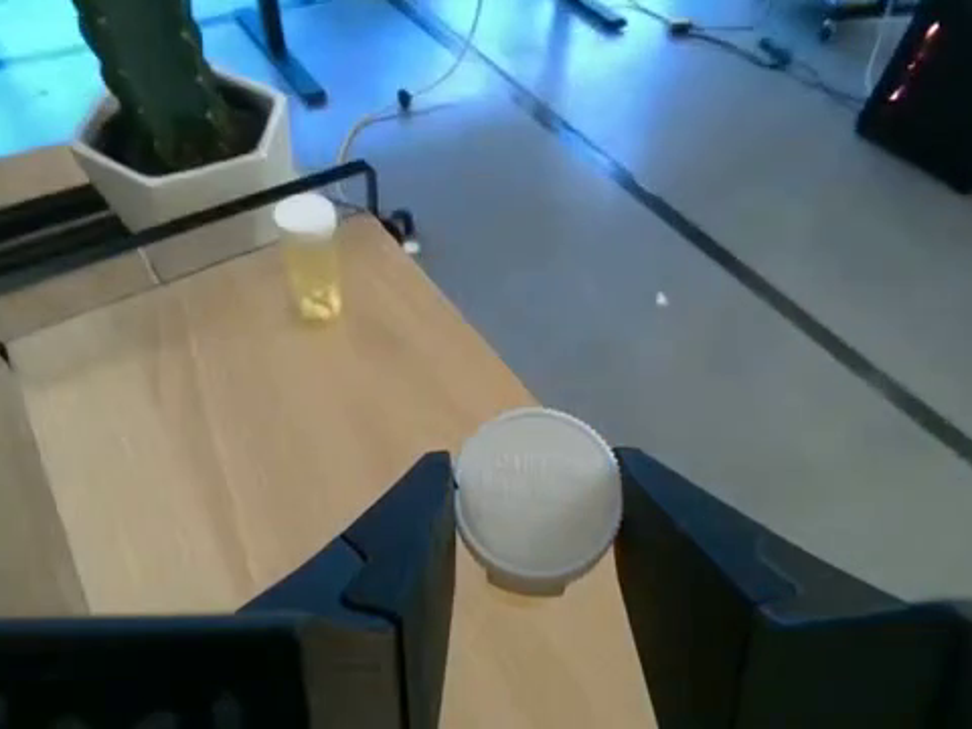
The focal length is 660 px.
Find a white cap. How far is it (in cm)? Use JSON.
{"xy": [539, 493], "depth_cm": 9.7}
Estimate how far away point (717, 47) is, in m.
2.76
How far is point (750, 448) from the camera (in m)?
1.50
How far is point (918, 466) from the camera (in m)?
1.49
